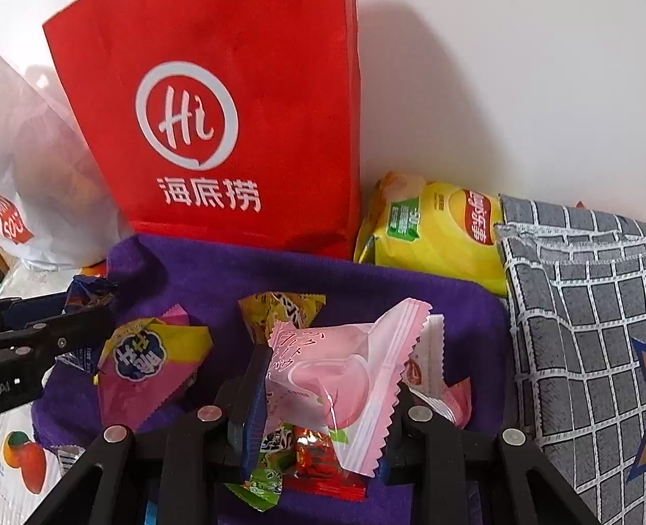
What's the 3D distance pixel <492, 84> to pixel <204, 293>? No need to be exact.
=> 33 centimetres
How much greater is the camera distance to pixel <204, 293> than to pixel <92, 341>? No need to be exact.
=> 15 centimetres
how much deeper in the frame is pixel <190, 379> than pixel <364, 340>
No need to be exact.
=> 9 centimetres
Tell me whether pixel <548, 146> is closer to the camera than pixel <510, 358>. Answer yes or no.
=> No
